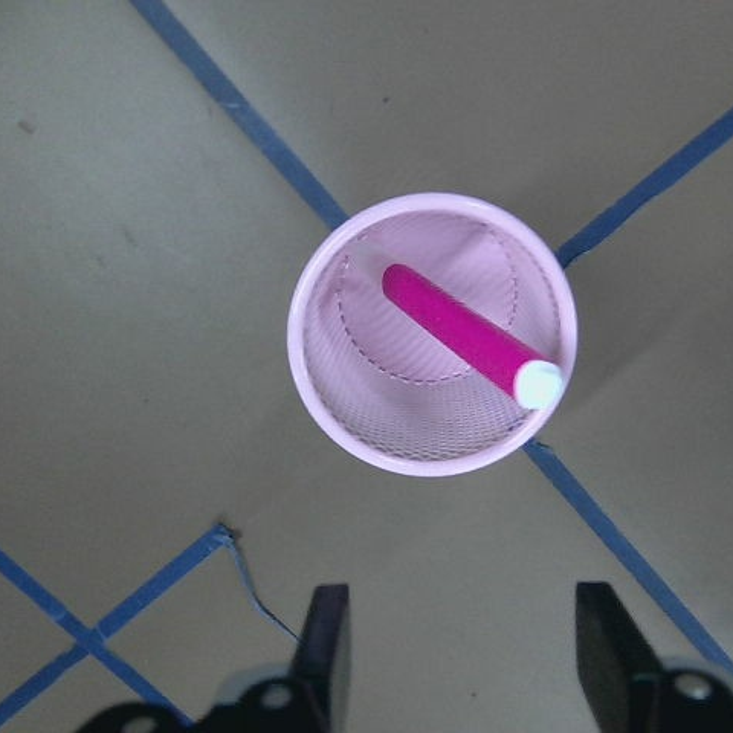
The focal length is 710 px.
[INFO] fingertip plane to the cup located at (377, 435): 3.5 in
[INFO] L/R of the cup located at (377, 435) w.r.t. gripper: left
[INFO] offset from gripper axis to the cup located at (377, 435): 0.9 in to the left; 0.9 in up
